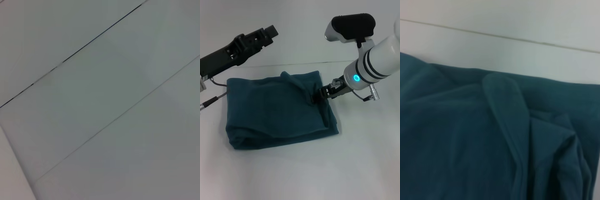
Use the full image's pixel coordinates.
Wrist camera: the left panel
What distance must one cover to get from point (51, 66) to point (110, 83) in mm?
278

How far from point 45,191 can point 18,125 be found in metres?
0.304

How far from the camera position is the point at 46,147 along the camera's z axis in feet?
3.143

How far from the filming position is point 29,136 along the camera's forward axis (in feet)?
3.278

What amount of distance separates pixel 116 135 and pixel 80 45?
44.3 centimetres

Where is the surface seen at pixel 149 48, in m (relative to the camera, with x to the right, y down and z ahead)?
(0.202, -0.211, 1.052)

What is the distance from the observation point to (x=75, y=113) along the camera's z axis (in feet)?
3.254

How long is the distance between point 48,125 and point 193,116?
53.2 cm

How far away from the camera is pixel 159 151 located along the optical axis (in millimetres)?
850

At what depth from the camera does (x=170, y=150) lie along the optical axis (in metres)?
0.842

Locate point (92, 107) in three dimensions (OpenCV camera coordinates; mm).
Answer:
(-28, 30, 985)

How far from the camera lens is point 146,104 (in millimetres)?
939

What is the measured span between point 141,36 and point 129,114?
362mm

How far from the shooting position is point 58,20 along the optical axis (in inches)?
38.16

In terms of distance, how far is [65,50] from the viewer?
42.63 inches

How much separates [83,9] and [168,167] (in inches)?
26.02

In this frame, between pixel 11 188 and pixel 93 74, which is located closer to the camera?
pixel 11 188

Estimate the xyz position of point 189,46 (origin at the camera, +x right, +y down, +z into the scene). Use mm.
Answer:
(345, -207, 1010)

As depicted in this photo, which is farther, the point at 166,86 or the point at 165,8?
the point at 165,8

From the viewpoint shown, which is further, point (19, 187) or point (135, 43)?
point (135, 43)

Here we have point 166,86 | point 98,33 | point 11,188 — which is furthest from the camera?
point 98,33

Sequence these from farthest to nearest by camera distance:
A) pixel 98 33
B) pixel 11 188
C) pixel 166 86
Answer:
pixel 98 33, pixel 166 86, pixel 11 188

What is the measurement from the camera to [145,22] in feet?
3.677
